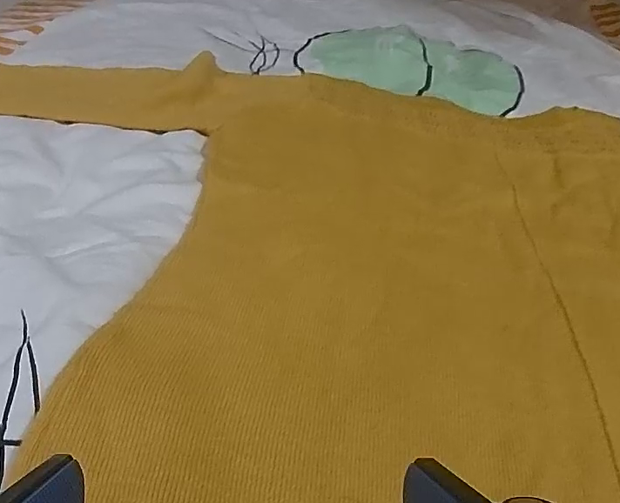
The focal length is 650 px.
**Question:** how far past the point at (567, 226) is the point at (138, 38), depth-wise
No need to be exact.
**Answer:** 0.22 m

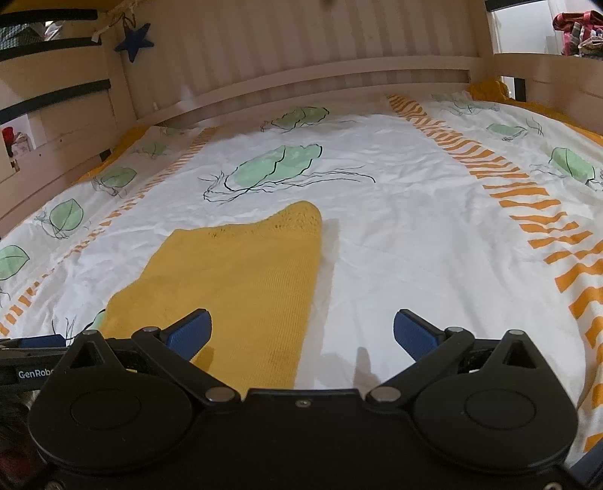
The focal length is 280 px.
**Question:** how far past the point at (393, 230) is the point at (383, 31), depth-wise
No need to be exact.
**Answer:** 0.67 m

